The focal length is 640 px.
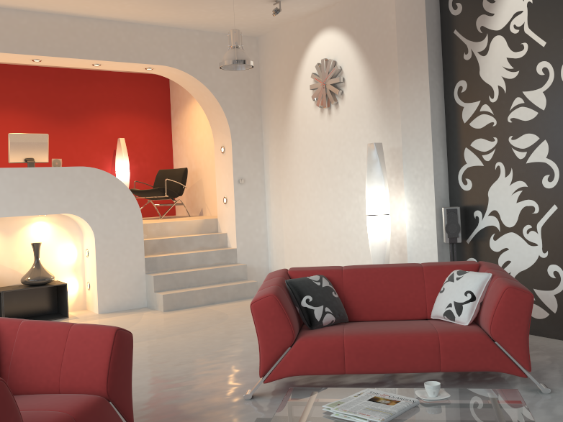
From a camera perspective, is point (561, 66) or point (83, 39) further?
point (83, 39)

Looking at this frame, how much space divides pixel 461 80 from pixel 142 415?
4.04 m

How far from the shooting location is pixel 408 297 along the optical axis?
4.64m

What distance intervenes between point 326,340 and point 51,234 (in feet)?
15.6

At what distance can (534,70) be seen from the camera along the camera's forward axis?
17.3 feet

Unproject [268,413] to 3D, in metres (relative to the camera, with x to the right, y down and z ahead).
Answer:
(-0.07, 1.22, 3.89)

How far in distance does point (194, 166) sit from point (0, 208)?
4.09m

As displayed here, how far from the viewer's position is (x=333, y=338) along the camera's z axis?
4095 millimetres

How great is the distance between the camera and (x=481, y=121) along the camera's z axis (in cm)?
577

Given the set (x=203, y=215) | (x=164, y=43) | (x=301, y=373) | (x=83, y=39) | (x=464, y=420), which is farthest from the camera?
(x=203, y=215)

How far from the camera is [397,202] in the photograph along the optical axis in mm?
6737

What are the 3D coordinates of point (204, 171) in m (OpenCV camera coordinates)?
(-1.24, -0.64, 10.36)

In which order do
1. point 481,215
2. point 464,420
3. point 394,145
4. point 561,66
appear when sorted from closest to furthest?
point 464,420 → point 561,66 → point 481,215 → point 394,145

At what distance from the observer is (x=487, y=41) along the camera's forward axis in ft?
18.5

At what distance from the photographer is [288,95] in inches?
326

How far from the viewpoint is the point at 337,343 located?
4072 mm

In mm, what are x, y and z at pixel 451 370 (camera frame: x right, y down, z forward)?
(1061, 994, 3998)

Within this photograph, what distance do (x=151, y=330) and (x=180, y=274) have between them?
145 centimetres

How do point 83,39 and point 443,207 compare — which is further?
point 83,39

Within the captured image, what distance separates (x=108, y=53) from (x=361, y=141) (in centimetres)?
322

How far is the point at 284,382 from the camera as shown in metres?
4.51

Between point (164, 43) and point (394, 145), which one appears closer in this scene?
point (394, 145)

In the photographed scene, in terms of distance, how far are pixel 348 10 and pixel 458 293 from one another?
4046 mm
